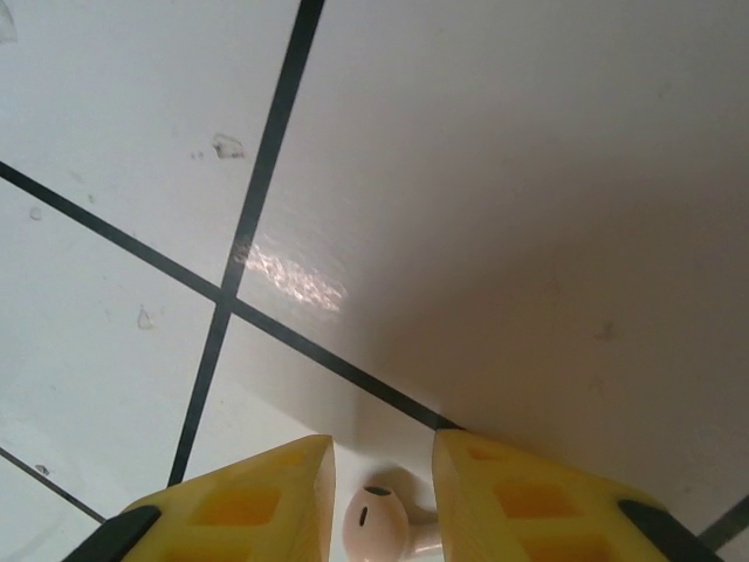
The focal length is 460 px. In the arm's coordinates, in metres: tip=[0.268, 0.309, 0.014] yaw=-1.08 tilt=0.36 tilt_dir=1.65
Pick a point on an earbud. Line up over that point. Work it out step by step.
Earbud: at (378, 533)
Where the gripper would land: (389, 446)
Gap right in the image ≈ -0.001 m
Gap up in the image ≈ -0.019 m
Image right, in the arm's axes = (cos(yaw), sin(yaw)) = (cos(-1.08), sin(-1.08)) = (0.471, -0.882)
Image up, in the arm's axes = (-sin(yaw), cos(yaw)) = (0.882, 0.471)
Move = gap right * image right + gap up * image up = -0.001 * (0.471, -0.882) + (-0.019) * (0.882, 0.471) = (-0.017, -0.008) m
New position = tip + move = (0.268, 0.309) + (-0.017, -0.008) = (0.251, 0.301) m
Length of the move = sqrt((-0.017)^2 + (-0.008)^2) = 0.019 m
Lined up before moving (within 0.02 m)? 0.019 < 0.02, so yes
